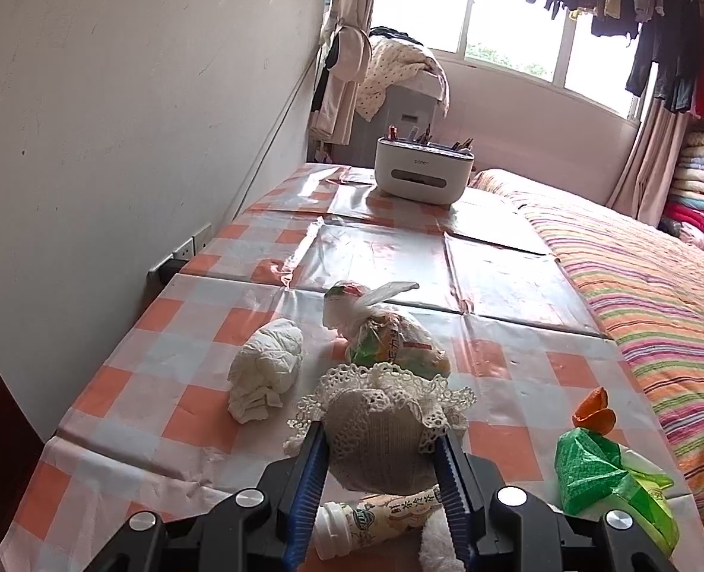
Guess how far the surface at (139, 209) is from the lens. Looks like 22.1 in.
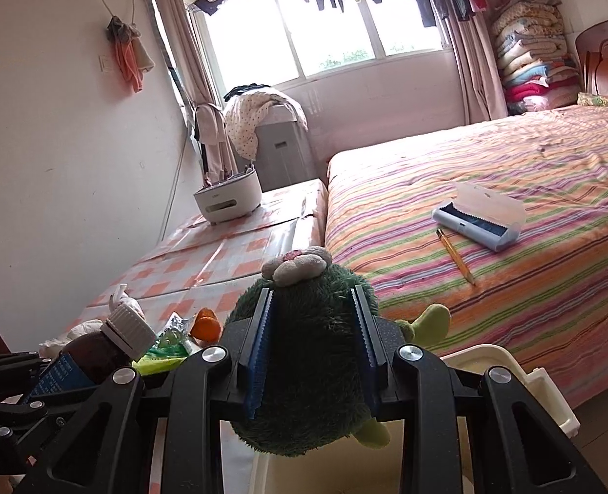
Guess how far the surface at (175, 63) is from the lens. Looks like 58.7 in.
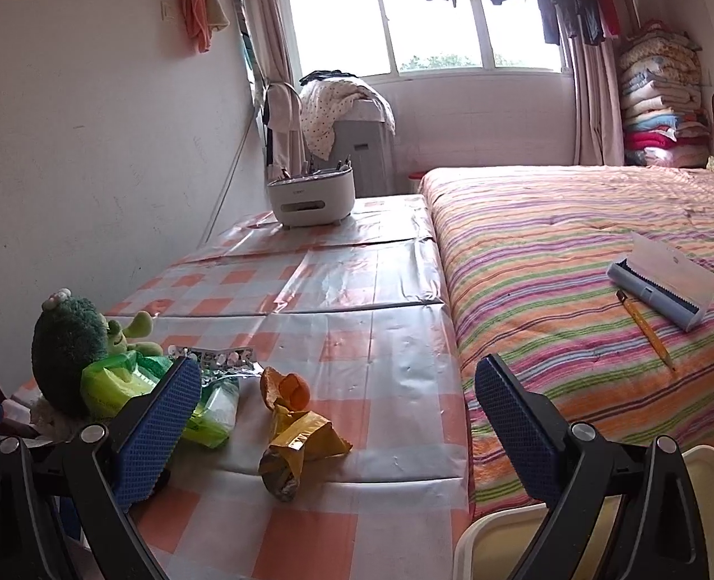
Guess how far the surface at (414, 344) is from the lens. Looks like 13.6 in.
